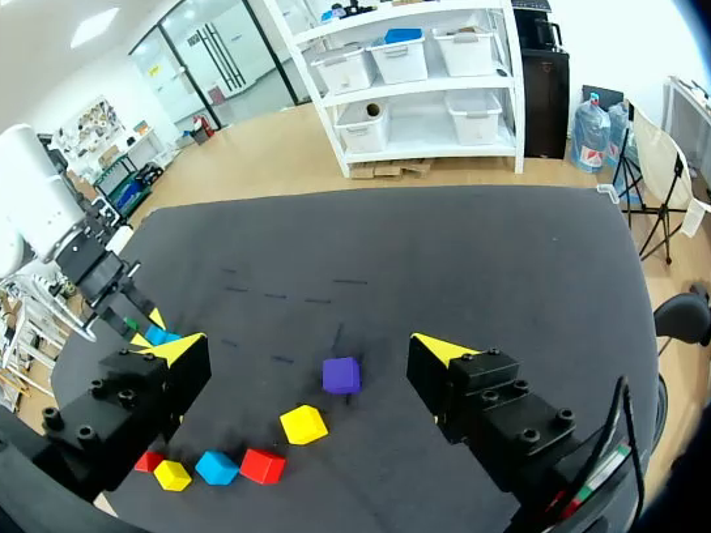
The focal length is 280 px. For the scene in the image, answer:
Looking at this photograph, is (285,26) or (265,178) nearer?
(285,26)

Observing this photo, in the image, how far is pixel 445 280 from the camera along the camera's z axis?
1.016 ft

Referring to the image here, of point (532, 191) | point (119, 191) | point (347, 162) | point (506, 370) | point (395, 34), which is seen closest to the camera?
point (506, 370)

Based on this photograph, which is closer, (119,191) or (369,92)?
(369,92)

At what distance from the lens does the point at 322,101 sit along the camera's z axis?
4.389 feet

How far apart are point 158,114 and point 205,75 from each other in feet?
4.021

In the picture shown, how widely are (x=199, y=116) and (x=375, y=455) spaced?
4.625 metres

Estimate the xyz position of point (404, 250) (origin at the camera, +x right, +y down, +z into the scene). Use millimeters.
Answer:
(63, -20, 354)

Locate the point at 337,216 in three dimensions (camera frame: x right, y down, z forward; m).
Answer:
(-0.028, -0.080, 0.433)

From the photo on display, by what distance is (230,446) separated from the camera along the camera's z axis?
0.245 m

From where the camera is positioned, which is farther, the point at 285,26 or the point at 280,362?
the point at 285,26

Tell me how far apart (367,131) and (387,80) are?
33.8 centimetres

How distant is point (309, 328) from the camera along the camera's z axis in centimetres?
32.3

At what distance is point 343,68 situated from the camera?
3.810 feet

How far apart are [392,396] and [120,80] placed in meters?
5.038

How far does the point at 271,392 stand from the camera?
0.282m

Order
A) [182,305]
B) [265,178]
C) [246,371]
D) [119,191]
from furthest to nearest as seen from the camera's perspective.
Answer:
[119,191] → [265,178] → [182,305] → [246,371]

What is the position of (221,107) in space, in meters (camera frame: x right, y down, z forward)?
(-1.939, -2.355, 3.252)

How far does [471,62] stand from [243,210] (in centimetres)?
125.1

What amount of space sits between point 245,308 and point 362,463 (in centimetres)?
26.3

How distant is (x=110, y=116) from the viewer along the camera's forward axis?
2.411 m

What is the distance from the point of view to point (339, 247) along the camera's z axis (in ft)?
1.285

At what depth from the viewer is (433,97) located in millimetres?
1597
